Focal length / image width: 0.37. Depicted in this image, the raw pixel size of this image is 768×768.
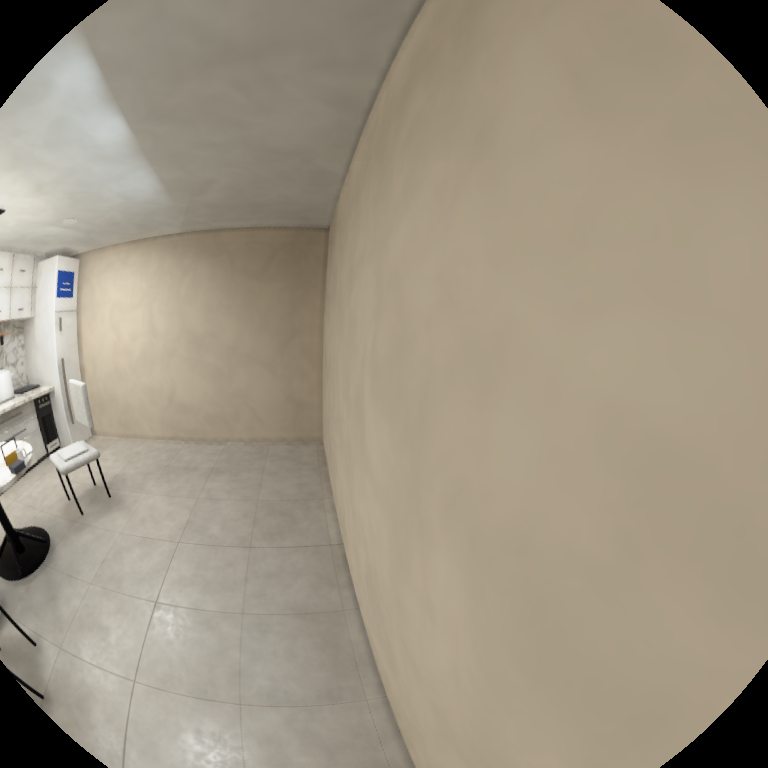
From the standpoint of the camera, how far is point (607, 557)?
0.473 ft

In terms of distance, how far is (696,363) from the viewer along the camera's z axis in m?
0.10

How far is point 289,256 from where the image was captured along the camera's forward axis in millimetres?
3009

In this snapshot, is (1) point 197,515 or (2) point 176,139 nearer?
(2) point 176,139

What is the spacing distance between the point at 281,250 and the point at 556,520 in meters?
3.52

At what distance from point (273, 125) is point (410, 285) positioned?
1437mm

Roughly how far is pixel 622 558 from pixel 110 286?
4622 millimetres

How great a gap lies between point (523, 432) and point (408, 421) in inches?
13.28

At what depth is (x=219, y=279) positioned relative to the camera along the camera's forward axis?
283.8 cm

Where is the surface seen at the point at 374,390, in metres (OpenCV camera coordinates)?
(-0.029, 0.020, 0.869)

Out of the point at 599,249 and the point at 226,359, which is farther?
the point at 226,359

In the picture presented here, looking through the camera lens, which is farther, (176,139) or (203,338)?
(203,338)

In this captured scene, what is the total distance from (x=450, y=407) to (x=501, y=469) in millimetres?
139

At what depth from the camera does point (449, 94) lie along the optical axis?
1.045 feet

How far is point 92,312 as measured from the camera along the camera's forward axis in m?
2.33

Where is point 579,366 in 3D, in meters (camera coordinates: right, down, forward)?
(0.160, -0.014, 0.194)

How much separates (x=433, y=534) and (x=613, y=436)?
38.4cm

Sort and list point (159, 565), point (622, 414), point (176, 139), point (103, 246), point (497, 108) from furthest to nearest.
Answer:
point (103, 246) > point (159, 565) > point (176, 139) > point (497, 108) > point (622, 414)

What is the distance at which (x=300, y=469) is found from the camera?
2884mm

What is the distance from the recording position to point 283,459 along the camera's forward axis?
305.4 cm

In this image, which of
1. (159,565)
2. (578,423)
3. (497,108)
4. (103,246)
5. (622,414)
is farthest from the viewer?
(103,246)

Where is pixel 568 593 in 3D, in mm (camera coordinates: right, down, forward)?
(168, 191, 170)

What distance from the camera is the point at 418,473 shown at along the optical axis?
531mm
